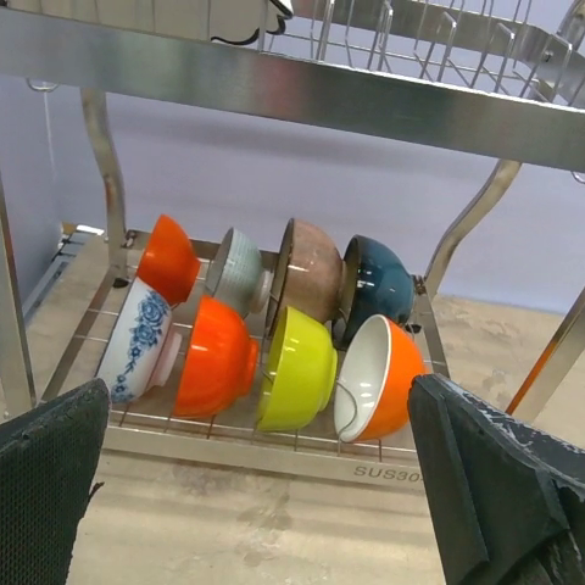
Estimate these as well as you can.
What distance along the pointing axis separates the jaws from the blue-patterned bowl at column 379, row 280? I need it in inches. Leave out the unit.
10.9
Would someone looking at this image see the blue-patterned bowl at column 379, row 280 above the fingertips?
yes
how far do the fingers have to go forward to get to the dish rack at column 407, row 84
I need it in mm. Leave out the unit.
158
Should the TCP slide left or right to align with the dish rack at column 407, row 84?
right
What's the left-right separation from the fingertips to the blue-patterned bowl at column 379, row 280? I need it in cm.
9.0 to the right
